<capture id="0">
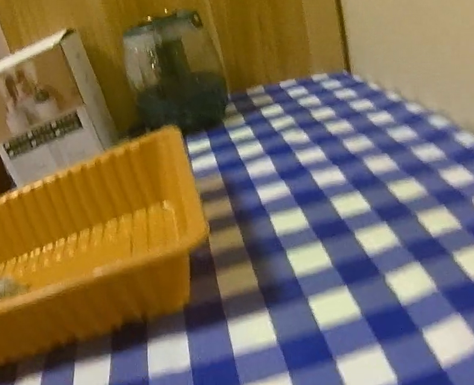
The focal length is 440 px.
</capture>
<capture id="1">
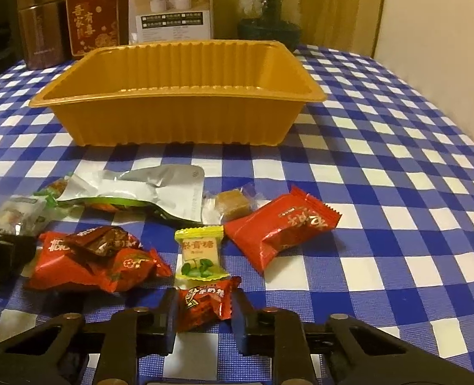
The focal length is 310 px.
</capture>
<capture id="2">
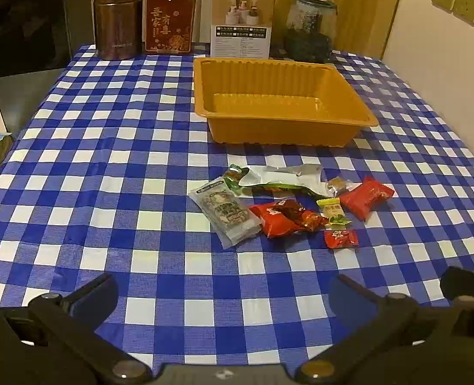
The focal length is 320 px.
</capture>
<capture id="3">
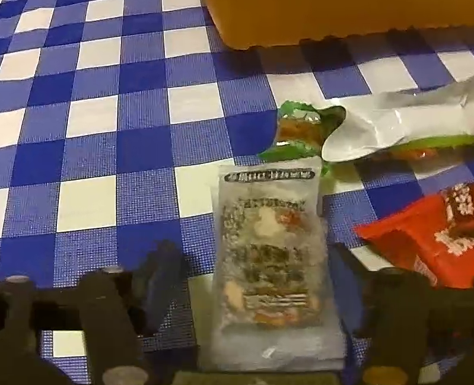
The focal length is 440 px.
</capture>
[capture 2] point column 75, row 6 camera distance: 29.7 inches.
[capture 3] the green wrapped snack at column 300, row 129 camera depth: 7.8 inches.
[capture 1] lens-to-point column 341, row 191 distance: 10.5 inches.
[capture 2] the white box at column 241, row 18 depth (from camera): 24.6 inches.
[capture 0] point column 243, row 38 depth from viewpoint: 27.0 inches.
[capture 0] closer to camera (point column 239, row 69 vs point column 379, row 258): Point column 379, row 258.
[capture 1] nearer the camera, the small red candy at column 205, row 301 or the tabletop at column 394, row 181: The small red candy.
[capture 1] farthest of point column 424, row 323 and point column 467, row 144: Point column 467, row 144.
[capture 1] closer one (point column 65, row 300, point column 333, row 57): Point column 65, row 300.
